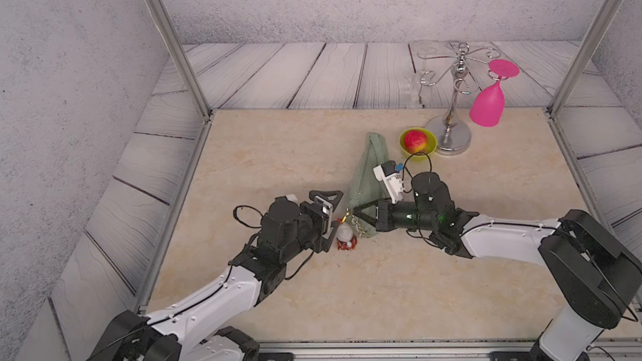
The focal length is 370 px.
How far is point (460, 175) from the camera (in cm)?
106.7
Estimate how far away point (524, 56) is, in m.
1.119
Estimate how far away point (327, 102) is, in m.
1.255
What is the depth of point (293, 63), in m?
1.130
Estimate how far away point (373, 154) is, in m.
0.956
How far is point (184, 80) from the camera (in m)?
1.140
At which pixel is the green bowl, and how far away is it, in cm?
(418, 144), 106.8 cm
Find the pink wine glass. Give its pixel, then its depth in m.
(486, 109), 0.992 m
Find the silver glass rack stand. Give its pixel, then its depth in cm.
(450, 135), 114.8 cm
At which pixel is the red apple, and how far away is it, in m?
(416, 142), 1.065 m
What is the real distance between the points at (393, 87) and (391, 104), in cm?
7.6
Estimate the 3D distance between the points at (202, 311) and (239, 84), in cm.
82.8
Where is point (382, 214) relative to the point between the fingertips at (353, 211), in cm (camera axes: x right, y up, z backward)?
6.3, 0.3, 5.1
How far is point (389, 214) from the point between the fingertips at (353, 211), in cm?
10.5
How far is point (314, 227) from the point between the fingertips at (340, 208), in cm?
11.0
